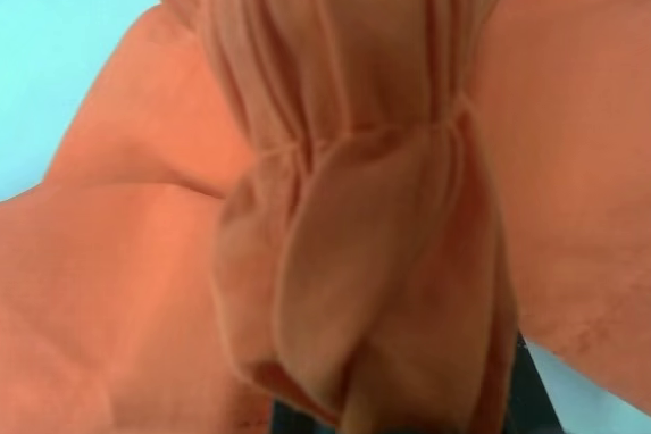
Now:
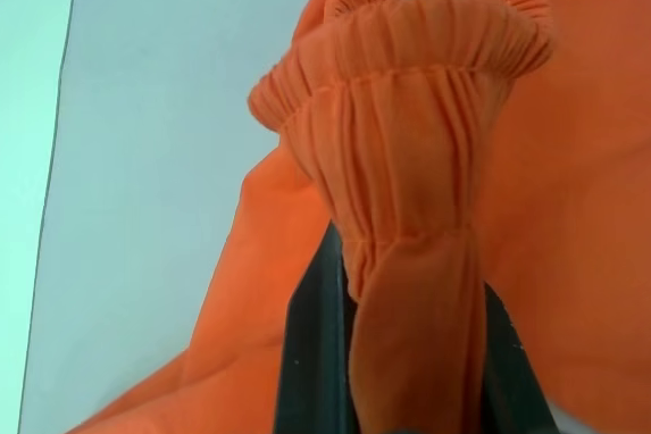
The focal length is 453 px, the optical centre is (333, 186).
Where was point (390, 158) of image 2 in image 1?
moved
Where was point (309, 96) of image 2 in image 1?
moved
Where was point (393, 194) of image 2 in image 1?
moved
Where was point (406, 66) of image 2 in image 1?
moved
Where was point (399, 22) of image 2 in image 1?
moved
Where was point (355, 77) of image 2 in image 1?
moved
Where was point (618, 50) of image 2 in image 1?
out of view
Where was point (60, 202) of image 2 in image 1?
out of view
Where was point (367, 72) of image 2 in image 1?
moved
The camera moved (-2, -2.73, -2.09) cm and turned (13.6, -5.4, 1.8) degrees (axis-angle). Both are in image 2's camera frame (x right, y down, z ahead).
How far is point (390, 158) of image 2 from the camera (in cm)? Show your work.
Match in image 1: it moved, so can't triangulate
Depth: about 5.7 cm
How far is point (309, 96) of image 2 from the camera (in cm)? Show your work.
Match in image 1: it moved, so can't triangulate
Depth: about 6.3 cm
